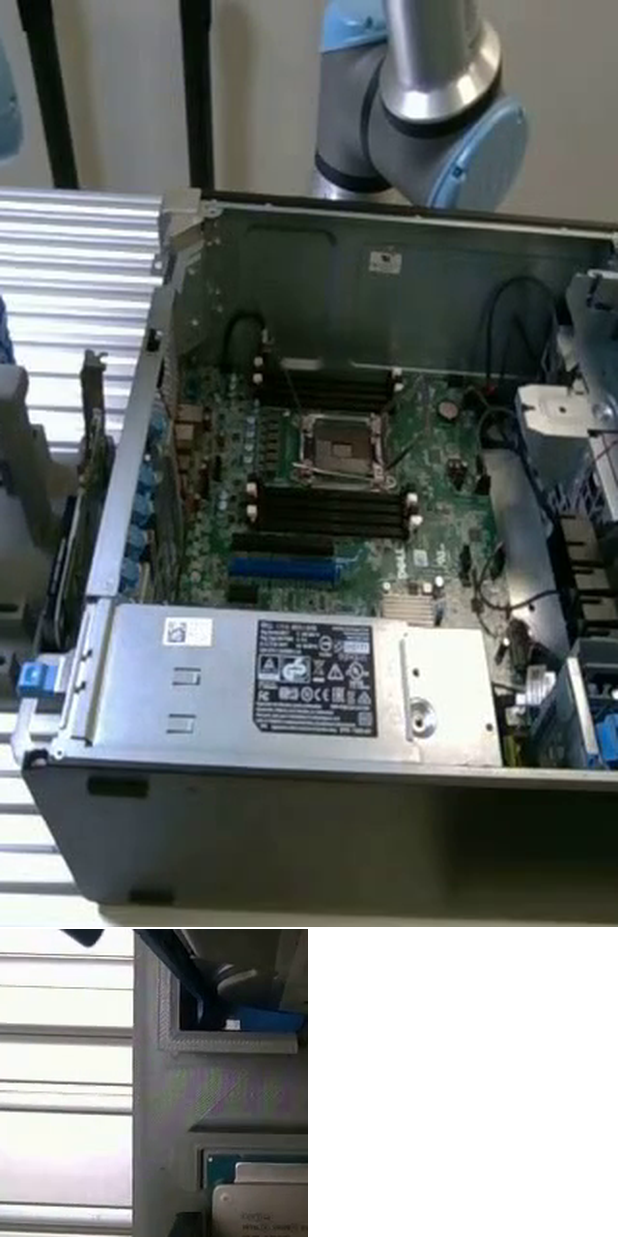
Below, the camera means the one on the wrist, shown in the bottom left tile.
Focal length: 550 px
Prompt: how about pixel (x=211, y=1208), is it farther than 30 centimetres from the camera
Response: No

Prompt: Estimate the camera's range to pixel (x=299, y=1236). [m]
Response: 0.150

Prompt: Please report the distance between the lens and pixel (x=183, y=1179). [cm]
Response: 16.2

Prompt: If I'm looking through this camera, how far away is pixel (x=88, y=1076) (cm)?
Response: 18.0

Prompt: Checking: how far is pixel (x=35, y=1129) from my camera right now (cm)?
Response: 18.6

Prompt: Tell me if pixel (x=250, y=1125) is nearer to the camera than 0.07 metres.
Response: No

